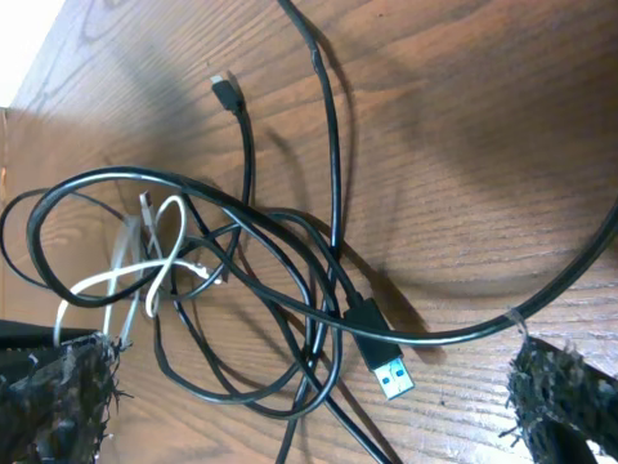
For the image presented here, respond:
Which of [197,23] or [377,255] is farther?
[197,23]

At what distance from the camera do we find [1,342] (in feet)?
0.833

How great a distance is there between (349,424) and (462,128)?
5.47 inches

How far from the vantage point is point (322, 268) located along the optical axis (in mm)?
207

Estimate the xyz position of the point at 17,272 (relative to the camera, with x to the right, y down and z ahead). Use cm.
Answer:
(-52.7, 7.3, 73.9)

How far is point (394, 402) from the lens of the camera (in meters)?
0.182

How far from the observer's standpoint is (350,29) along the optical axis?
0.204m

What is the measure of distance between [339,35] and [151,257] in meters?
0.234

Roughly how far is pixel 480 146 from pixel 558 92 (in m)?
0.030

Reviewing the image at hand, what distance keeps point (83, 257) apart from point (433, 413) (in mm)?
450

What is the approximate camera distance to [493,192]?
6.07 inches

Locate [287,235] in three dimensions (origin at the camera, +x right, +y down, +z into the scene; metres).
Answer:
(-0.011, 0.002, 0.216)

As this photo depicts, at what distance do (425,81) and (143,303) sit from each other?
298mm

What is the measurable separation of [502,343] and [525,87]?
0.091 metres

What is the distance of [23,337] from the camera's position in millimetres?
260

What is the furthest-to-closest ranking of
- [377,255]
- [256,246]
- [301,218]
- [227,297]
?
[227,297]
[256,246]
[301,218]
[377,255]

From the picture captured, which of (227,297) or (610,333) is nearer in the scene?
(610,333)

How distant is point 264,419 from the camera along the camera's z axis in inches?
9.60

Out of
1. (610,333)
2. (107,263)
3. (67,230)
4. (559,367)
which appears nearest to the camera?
(559,367)

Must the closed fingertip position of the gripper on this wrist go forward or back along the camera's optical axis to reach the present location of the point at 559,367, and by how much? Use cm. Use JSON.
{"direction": "back", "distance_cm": 1.7}

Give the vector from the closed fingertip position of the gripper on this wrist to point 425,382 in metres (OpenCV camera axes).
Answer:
(0.050, 0.027, 0.077)

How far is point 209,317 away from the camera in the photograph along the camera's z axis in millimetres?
289

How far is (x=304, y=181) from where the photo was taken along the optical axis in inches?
8.85

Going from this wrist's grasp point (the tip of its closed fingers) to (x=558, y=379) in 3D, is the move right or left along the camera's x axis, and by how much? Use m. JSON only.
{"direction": "right", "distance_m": 0.048}

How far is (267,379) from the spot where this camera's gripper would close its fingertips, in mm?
158

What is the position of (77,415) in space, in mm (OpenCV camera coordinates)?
(-46, 37, 82)

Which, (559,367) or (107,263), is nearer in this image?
(559,367)
